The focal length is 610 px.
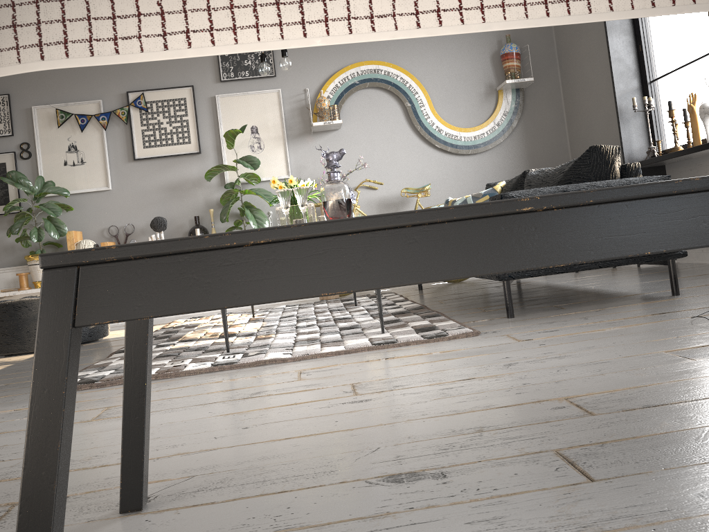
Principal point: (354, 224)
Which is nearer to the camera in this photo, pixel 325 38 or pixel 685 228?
pixel 325 38

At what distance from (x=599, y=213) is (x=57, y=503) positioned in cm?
73

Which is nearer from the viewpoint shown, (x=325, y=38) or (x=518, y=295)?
(x=325, y=38)

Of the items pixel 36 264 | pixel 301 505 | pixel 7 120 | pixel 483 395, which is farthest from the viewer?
pixel 7 120

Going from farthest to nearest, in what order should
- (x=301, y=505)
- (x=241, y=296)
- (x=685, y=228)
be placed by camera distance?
(x=301, y=505) > (x=685, y=228) > (x=241, y=296)

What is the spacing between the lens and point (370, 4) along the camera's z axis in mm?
573

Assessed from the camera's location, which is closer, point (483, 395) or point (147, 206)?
point (483, 395)

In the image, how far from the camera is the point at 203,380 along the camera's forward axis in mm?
2222

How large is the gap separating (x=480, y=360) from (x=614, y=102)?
11.6ft

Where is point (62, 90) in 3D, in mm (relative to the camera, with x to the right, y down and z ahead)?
(-2542, -1164, 5335)

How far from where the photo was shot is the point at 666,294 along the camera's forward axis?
9.89 feet

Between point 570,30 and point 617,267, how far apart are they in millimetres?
2129

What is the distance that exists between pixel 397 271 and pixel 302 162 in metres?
4.80

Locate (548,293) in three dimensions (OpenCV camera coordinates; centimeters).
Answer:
(117, 42, 368)

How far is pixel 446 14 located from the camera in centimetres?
58

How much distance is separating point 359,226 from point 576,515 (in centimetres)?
54

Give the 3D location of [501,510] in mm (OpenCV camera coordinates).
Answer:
(222, 431, 924)

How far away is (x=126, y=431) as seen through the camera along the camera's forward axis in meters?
1.08

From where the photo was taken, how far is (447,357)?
2123mm

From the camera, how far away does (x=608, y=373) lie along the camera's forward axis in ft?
5.38

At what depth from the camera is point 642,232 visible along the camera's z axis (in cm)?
78

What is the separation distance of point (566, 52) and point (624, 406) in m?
4.81

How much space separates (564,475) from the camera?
1.02 meters
